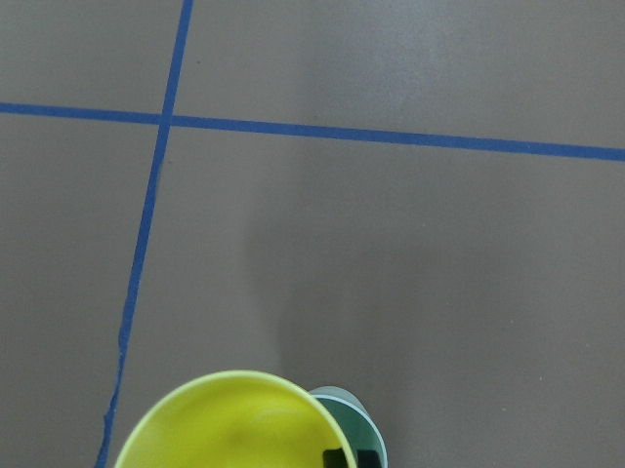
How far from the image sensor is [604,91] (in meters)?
0.366

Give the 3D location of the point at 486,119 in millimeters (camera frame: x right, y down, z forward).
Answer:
(144, -94, 373)

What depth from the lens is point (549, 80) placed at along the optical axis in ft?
1.223

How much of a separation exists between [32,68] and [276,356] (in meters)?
0.354

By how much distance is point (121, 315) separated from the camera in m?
0.380

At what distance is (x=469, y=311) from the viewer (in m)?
0.352

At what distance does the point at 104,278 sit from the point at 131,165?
0.102 m

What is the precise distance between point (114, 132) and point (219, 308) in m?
0.187

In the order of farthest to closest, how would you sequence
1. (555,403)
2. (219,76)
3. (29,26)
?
(29,26) → (219,76) → (555,403)

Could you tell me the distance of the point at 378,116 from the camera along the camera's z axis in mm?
384

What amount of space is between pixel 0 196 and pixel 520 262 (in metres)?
0.455

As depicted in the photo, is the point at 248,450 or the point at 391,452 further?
the point at 391,452

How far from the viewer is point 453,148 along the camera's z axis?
0.373 m

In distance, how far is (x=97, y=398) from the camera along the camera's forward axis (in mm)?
372

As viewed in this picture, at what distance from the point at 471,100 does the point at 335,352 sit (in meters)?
0.236

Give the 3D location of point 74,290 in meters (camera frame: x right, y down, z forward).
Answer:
(-0.205, 0.050, 0.388)

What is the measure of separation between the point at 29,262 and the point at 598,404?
47.6 centimetres

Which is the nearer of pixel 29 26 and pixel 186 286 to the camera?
pixel 186 286

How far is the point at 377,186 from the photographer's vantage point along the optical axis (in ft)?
1.229

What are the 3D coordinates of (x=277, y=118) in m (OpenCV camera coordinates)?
(-0.030, -0.099, 0.393)

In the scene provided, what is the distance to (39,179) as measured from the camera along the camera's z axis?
1.336 feet

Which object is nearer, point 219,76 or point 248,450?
point 248,450

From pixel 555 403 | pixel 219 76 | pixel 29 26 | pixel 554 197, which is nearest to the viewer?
pixel 555 403
